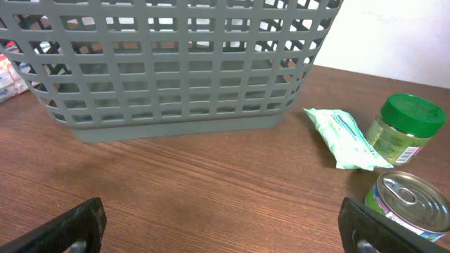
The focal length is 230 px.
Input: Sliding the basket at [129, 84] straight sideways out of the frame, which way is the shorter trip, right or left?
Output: left
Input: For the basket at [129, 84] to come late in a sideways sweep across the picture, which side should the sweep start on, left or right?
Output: right
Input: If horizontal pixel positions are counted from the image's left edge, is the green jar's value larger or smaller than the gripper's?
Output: larger
